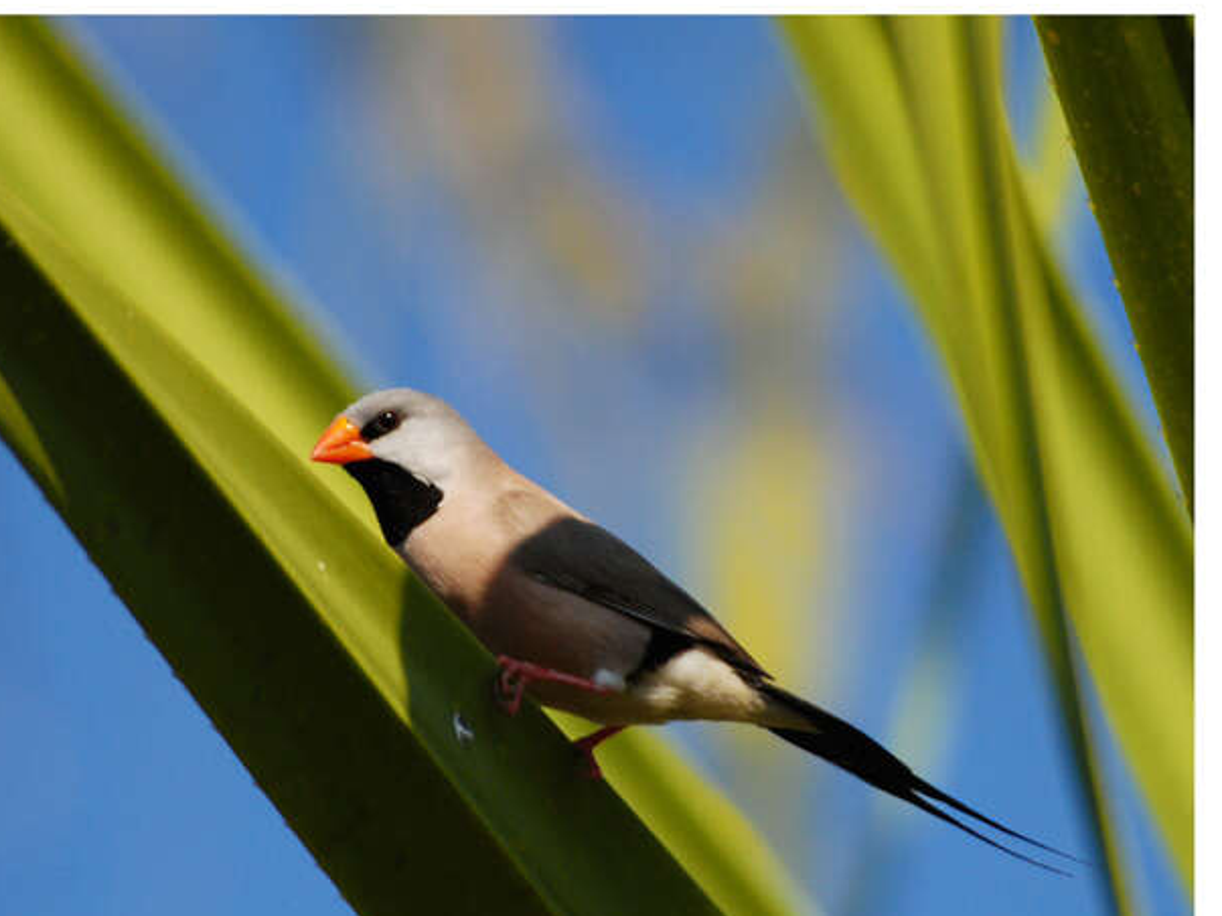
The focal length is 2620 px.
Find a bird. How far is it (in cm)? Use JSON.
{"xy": [584, 602], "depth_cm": 47.8}
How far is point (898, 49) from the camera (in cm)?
33.5
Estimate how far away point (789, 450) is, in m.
0.493
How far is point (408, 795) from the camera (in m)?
0.299
